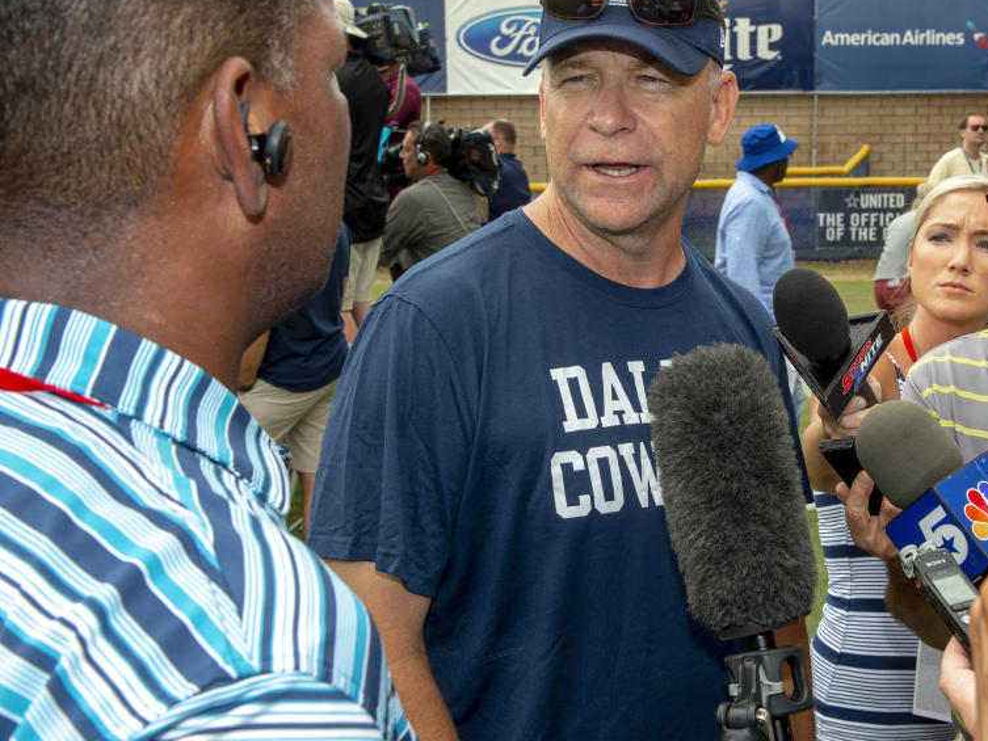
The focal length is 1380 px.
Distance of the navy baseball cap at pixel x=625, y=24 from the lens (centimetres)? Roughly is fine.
Around 124 cm.
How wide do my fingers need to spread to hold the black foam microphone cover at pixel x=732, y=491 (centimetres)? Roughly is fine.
10 cm wide.
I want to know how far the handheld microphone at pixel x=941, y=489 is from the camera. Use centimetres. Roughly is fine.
About 109 cm from the camera.
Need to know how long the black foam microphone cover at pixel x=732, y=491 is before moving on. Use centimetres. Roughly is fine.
Roughly 22 cm.
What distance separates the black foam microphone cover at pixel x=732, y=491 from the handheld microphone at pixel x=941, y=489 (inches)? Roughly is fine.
Roughly 7 in in a straight line.
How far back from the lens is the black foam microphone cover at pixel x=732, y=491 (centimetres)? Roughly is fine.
Estimated at 104 cm.
